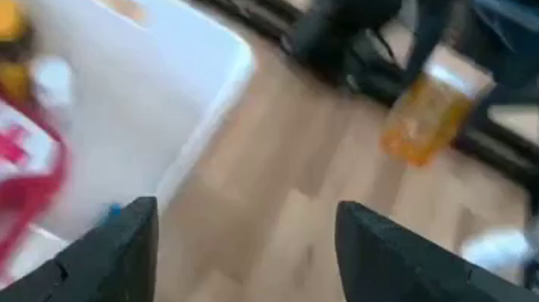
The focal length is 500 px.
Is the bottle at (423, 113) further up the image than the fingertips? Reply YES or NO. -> YES.
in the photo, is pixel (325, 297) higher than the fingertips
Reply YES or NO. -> NO.
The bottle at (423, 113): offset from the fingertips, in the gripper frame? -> 13.7 centimeters right, then 4.4 centimeters down, then 23.0 centimeters forward.
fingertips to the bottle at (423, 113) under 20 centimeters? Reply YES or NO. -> NO.
